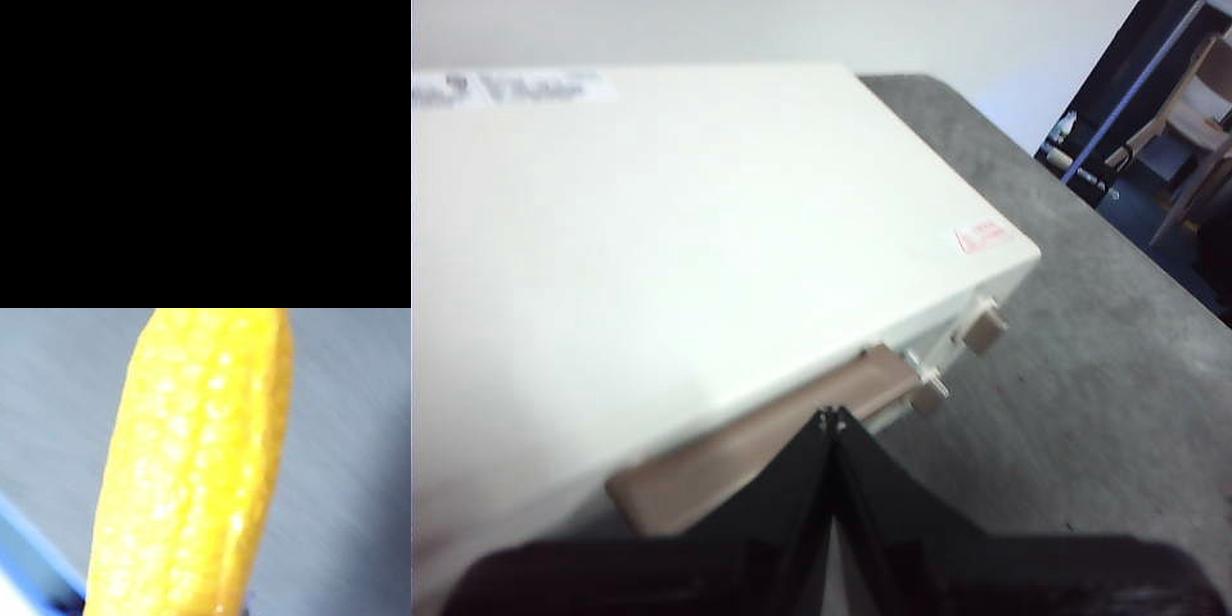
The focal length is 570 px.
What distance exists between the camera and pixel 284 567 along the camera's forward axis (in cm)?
25.6

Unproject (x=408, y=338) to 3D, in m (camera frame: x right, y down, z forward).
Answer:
(0.085, -0.051, 0.257)

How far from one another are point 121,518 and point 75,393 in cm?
18.4

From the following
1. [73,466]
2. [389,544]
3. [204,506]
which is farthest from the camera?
[73,466]

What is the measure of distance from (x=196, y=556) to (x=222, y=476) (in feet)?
0.056

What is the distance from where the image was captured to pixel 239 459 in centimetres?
11.5

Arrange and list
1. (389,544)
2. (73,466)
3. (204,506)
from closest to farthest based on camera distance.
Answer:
(204,506) → (389,544) → (73,466)

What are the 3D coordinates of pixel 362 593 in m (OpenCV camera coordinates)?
(0.067, 0.057, 0.247)

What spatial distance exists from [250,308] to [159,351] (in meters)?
0.019

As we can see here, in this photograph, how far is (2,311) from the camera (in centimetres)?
30.5

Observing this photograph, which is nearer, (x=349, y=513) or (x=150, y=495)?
(x=150, y=495)

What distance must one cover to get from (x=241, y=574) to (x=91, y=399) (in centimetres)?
18.9

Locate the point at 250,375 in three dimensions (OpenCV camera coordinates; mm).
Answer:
(9, -17, 114)

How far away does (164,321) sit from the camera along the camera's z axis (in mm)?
120

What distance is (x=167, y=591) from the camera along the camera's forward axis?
0.377ft

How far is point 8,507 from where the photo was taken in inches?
11.46

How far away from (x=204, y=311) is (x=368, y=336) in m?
0.163

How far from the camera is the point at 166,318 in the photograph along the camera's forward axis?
0.392 feet

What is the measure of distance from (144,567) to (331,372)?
17.2 cm

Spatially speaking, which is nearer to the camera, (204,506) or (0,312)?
(204,506)

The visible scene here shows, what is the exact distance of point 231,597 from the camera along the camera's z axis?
118mm

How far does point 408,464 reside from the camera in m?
0.250

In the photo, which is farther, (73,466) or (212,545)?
(73,466)
